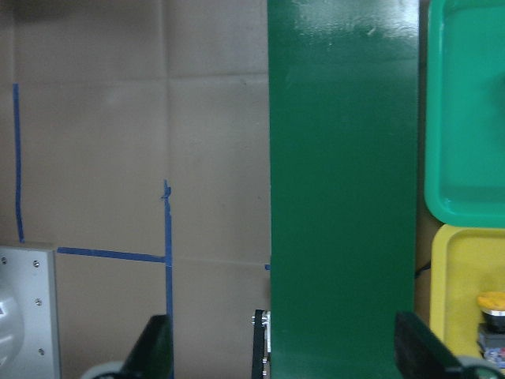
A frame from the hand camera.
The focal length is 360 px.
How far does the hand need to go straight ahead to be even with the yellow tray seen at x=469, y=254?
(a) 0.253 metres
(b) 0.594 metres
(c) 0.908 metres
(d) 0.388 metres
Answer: (a) 0.253 metres
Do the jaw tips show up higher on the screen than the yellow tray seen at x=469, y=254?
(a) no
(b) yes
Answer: (a) no
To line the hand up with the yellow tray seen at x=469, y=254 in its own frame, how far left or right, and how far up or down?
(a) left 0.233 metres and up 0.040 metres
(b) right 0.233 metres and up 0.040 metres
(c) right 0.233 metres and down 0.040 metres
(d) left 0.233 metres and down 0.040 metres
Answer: (c) right 0.233 metres and down 0.040 metres
